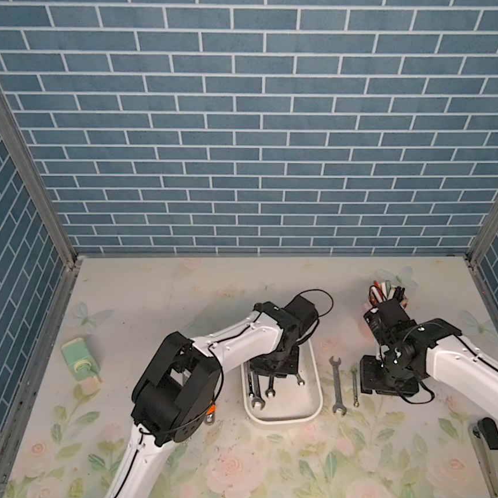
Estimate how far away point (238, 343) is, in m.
0.638
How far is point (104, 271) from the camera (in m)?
1.207
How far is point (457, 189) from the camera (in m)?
1.102
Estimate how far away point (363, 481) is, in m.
0.845
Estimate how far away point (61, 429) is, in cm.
90.5
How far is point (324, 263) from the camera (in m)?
1.241
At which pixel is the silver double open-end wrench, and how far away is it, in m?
(338, 407), 0.933 m
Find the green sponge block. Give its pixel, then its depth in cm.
(80, 360), 93.4 cm
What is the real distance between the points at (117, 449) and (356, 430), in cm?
50.1
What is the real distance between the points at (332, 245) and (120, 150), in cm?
62.7
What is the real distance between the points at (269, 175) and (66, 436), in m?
0.752
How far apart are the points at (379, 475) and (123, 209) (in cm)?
89.3
